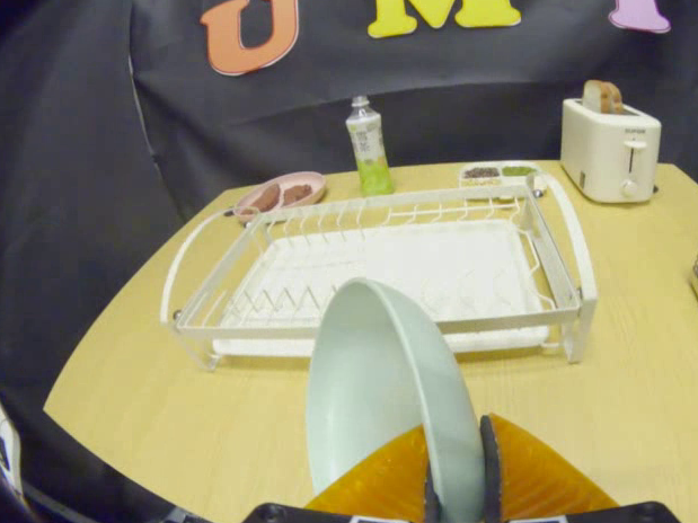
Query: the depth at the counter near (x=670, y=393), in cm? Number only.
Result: 19.7
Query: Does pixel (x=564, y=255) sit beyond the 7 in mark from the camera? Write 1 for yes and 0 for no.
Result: 1
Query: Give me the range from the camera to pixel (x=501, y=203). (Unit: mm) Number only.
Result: 540
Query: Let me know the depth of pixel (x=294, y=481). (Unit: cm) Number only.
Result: 24.5
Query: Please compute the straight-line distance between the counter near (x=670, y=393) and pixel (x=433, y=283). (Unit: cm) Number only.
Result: 29.6
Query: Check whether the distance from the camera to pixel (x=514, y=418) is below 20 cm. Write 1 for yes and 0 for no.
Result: 0
